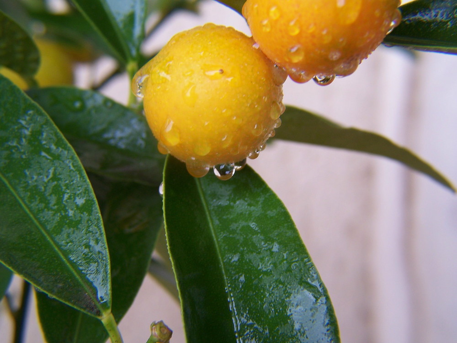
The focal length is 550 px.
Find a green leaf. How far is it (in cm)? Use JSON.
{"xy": [104, 134], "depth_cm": 12.6}
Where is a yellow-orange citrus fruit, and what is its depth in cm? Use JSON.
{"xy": [211, 99], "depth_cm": 9.9}
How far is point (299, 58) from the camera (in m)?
0.097
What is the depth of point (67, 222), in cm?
10.4
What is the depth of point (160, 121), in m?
0.104
